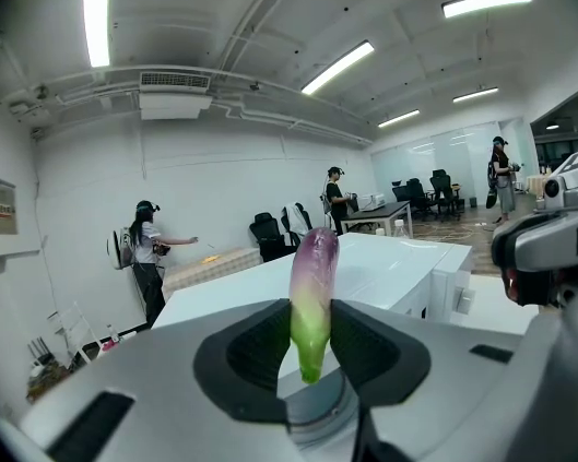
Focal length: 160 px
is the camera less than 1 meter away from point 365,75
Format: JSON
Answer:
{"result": false}
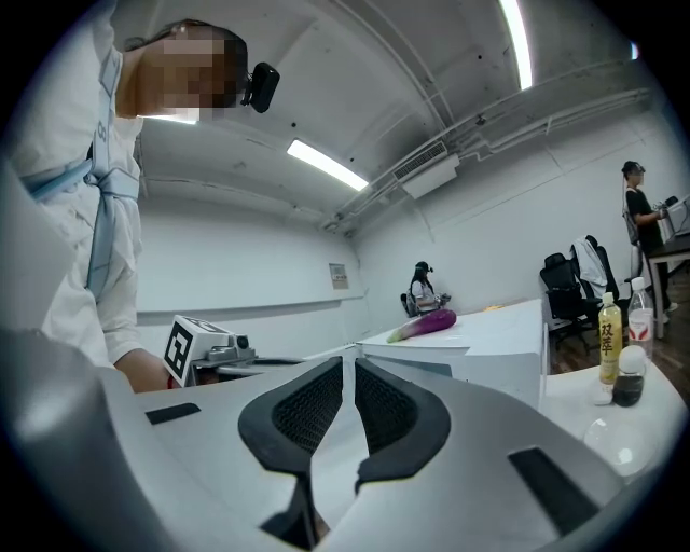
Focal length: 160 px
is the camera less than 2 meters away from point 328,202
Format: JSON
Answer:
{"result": false}
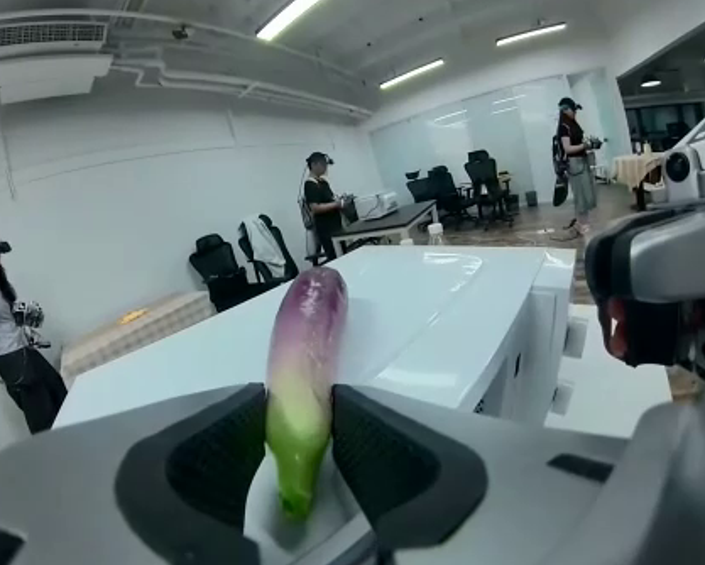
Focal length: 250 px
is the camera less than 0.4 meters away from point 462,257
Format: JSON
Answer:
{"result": true}
